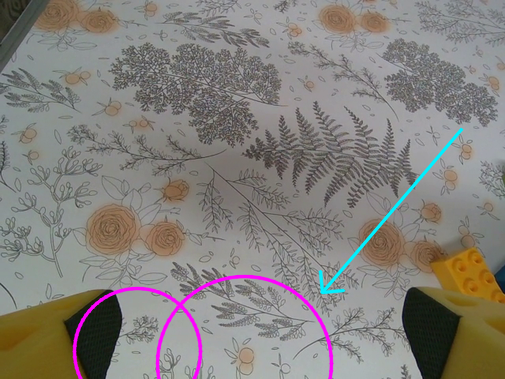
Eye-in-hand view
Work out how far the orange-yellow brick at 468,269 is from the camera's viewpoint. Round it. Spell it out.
nine inches
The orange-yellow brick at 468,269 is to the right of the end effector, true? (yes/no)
yes
